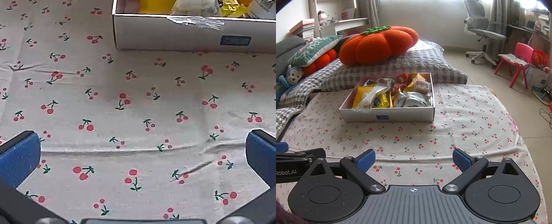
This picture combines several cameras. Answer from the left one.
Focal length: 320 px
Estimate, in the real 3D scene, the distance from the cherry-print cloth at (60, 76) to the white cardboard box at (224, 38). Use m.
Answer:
0.173m.
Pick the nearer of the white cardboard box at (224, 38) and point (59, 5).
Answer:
The white cardboard box at (224, 38).
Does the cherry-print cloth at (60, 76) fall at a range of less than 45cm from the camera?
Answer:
Yep.
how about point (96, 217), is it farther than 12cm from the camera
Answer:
Yep.
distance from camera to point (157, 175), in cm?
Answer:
25.8cm.
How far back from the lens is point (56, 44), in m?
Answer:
0.345m.
